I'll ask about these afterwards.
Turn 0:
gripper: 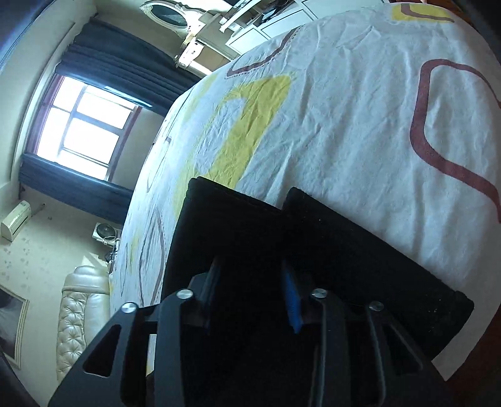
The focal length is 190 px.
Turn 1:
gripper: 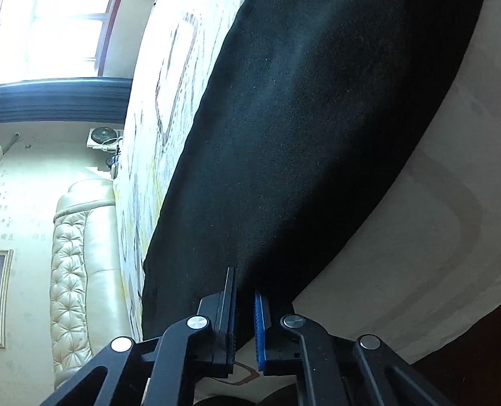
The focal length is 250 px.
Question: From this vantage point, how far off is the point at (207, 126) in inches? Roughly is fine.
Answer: 7

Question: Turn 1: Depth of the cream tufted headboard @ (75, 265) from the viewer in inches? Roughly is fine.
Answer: 49

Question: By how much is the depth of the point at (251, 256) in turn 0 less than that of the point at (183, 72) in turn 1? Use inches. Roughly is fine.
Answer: 7

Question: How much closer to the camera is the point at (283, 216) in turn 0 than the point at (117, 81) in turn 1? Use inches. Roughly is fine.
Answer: 89

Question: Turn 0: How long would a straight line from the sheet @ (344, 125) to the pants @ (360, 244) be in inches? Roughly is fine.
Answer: 3

